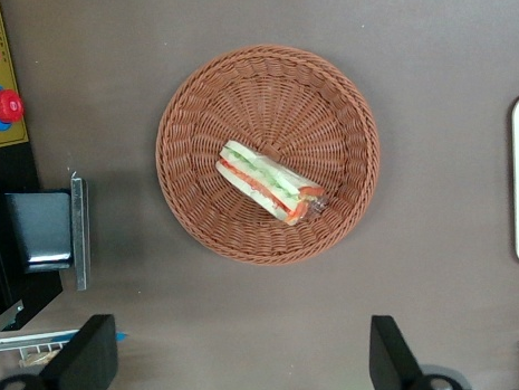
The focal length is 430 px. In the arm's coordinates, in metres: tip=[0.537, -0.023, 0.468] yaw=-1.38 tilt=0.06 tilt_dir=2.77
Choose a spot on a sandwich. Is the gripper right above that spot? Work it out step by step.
Sandwich: pixel (266, 183)
Where the gripper would land: (279, 150)
Offset right in the picture ≈ -0.014 m
Offset up in the picture ≈ -0.030 m
Picture right, in the arm's axes = (cos(yaw), sin(yaw)) = (cos(-1.38), sin(-1.38)) = (0.190, -0.982)
Picture up, in the arm's axes = (-sin(yaw), cos(yaw)) = (0.982, 0.190)
Move = offset right × picture right + offset up × picture up = -0.014 × (0.190, -0.982) + (-0.030) × (0.982, 0.190) = (-0.032, 0.008) m
Target = tip + move = (0.537, -0.023) + (-0.032, 0.008) = (0.505, -0.015) m
Length of the move = √((-0.032)² + 0.008²) = 0.033 m
Lined up (within 0.02 m)? 0.033 ≥ 0.02, so no
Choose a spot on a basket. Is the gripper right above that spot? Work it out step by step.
Basket: pixel (196, 93)
Where the gripper would land: (279, 150)
Offset right in the picture ≈ -0.106 m
Offset up in the picture ≈ 0.080 m
Picture right, in the arm's axes = (cos(yaw), sin(yaw)) = (cos(-1.38), sin(-1.38)) = (0.190, -0.982)
Picture up, in the arm's axes = (-sin(yaw), cos(yaw)) = (0.982, 0.190)
Move = offset right × picture right + offset up × picture up = -0.106 × (0.190, -0.982) + 0.080 × (0.982, 0.190) = (0.058, 0.119) m
Target = tip + move = (0.537, -0.023) + (0.058, 0.119) = (0.595, 0.096) m
Length of the move = √(0.058² + 0.119²) = 0.132 m
Lined up (within 0.02 m)? 0.132 ≥ 0.02, so no
